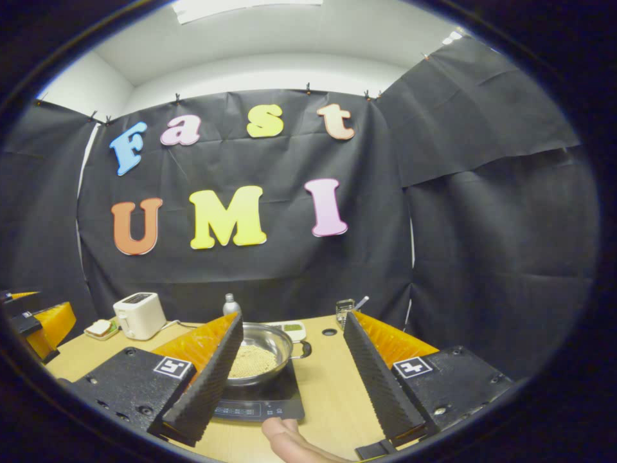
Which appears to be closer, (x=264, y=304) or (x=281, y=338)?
(x=281, y=338)

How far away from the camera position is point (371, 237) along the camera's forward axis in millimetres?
1012

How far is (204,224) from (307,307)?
67.7 centimetres

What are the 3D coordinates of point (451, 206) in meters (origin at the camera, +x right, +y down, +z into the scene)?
(0.597, -0.122, 0.707)

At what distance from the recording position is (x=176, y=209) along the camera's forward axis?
0.878 m

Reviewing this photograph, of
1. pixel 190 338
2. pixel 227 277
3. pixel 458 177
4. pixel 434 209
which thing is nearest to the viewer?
pixel 190 338

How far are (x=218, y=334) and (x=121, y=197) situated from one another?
4.149ft

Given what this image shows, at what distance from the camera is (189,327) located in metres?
0.688

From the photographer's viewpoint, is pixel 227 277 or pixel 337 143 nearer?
pixel 227 277

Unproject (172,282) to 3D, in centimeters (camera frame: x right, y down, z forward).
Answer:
(-67.3, 28.8, 84.4)

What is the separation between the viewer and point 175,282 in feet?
2.780

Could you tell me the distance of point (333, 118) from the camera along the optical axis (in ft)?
3.473

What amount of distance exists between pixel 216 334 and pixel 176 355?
3.5 centimetres

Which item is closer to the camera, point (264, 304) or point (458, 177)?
point (458, 177)

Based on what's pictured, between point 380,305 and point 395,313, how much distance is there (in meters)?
0.118

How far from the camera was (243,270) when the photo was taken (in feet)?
3.023

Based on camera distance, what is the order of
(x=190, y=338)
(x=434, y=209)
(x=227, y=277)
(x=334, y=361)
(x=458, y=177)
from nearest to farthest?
(x=190, y=338), (x=334, y=361), (x=458, y=177), (x=434, y=209), (x=227, y=277)

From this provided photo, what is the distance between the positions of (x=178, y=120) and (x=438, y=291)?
5.768ft

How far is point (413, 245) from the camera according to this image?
3.245 ft

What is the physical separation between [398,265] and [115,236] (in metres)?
1.546

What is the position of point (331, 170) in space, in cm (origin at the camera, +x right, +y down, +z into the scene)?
(12.1, -35.8, 102.4)

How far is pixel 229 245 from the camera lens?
36.31 inches

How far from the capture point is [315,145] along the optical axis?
1.029m
